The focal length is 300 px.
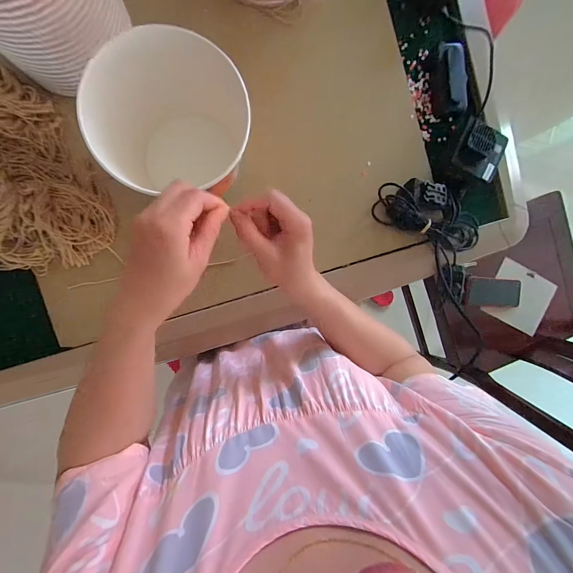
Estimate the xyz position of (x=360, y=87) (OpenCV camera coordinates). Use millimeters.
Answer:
(119, -320, 479)

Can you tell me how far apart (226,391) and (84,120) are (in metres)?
0.316

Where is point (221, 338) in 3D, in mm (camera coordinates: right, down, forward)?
(-101, 80, 463)

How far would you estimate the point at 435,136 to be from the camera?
48.6 centimetres

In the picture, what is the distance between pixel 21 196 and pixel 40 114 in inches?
4.69

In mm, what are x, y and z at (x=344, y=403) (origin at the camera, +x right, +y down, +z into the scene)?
(56, 114, 292)

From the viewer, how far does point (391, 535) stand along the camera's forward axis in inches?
7.61

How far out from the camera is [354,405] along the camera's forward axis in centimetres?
28.9

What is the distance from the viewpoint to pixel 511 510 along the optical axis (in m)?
0.193

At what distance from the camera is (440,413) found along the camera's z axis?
0.270 metres

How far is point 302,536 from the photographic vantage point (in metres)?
0.204

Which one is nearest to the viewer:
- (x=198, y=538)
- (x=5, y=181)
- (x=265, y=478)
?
(x=198, y=538)

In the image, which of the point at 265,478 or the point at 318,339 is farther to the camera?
the point at 318,339

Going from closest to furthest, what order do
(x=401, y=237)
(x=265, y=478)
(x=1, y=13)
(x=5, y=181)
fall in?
1. (x=265, y=478)
2. (x=1, y=13)
3. (x=5, y=181)
4. (x=401, y=237)

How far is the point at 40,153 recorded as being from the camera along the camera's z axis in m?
0.385

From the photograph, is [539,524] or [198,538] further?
[198,538]

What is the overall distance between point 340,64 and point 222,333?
1.564 feet

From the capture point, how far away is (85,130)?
28.5 centimetres

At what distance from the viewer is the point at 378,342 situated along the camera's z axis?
37.9 centimetres

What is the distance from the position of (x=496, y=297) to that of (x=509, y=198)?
0.510 metres

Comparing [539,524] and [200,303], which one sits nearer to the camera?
[539,524]

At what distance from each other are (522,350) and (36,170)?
1.188 m

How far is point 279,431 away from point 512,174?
0.533 meters
